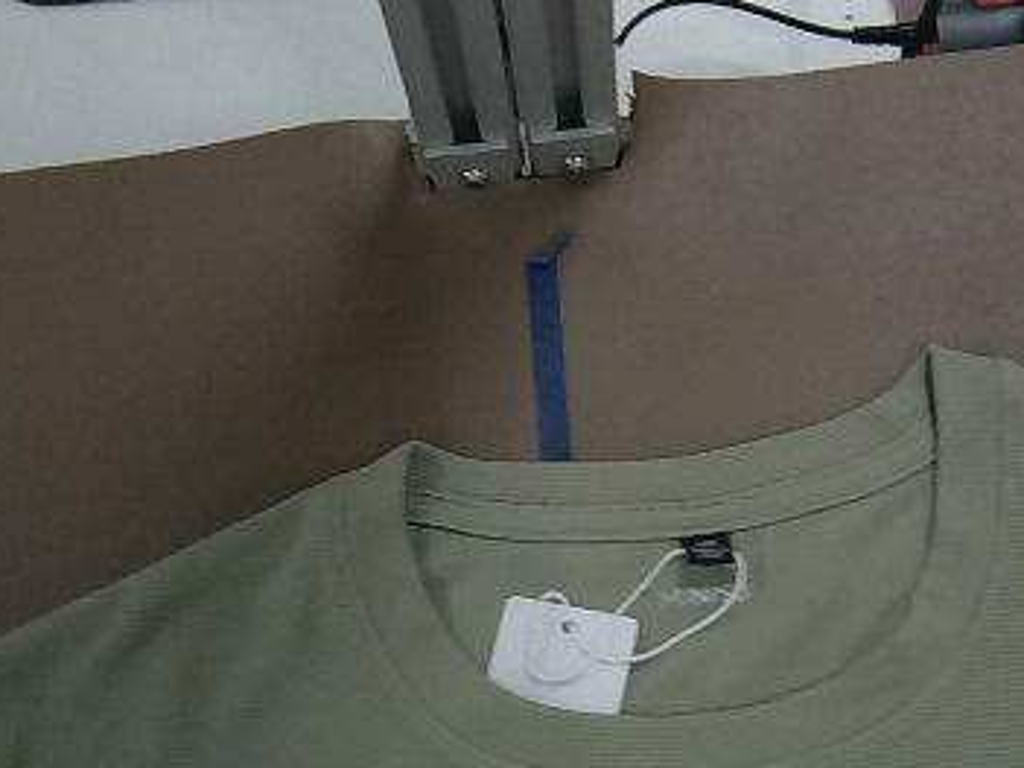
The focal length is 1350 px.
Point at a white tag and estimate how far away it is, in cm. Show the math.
Position in the image: (541, 664)
Edge pixels: (497, 640), (628, 670)
Span in the image = √((628 − 497)² + (670 − 640)²) = 134 px
Actual span ≈ 4.0 cm
Distance from the camera = focal length × actual span ÷ span in the image = 1350 × 4.0 ÷ 134 = 40.3 cm
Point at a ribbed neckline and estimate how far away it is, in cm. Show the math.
Position in the image: (935, 421)
Edge pixels: (375, 649), (995, 537)
Span in the image = √((995 − 375)² + (649 − 537)²) = 630 px
Actual span ≈ 18.7 cm
Distance from the camera = focal length × actual span ÷ span in the image = 1350 × 18.7 ÷ 630 = 40.1 cm
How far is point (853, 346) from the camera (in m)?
0.423
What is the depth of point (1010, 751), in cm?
38.4
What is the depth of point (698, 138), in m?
0.445
